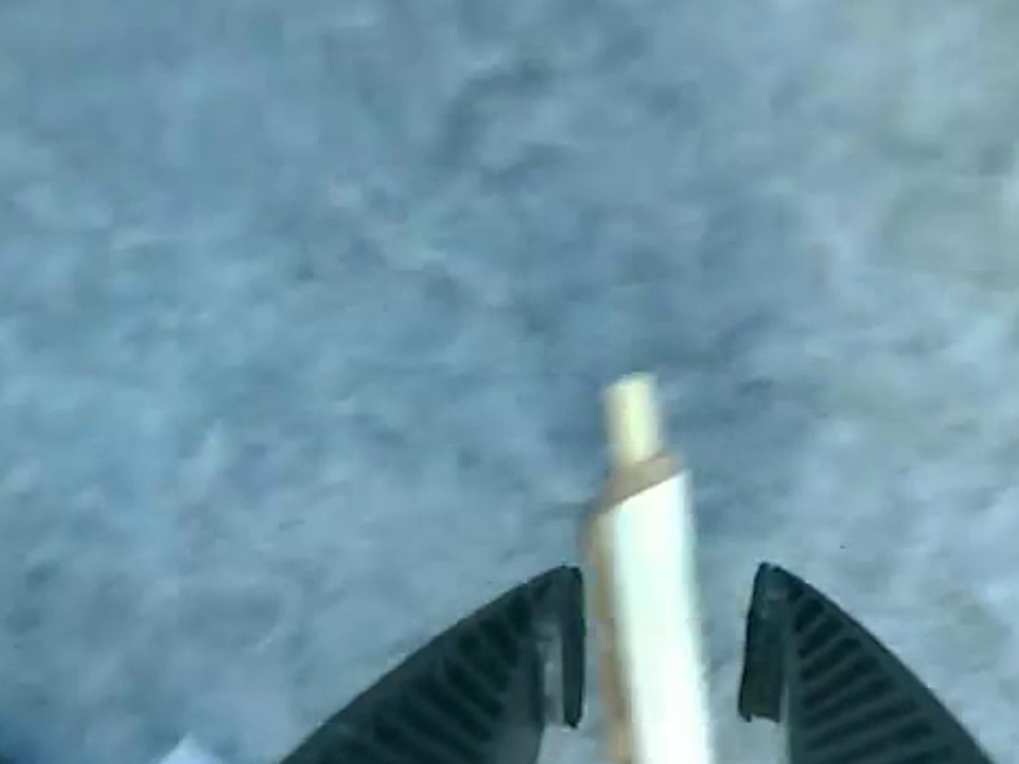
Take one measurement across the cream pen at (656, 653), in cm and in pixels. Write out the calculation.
Real size ≈ 1.5 cm
Edges: (596, 660), (702, 649)
Size in the image = sqrt((702 - 596)^2 + (660 - 649)^2) = 107 px
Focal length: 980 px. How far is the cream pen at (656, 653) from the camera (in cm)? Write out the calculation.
Distance from the camera = focal length * real size / size in the image = 980 * 1.5 / 107 = 13.7 cm
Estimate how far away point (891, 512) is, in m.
0.14
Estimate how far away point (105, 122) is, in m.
0.13
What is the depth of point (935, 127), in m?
0.13
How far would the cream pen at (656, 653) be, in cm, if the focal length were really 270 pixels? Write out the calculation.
Distance from the camera = focal length * real size / size in the image = 270 * 1.5 / 107 = 3.8 cm
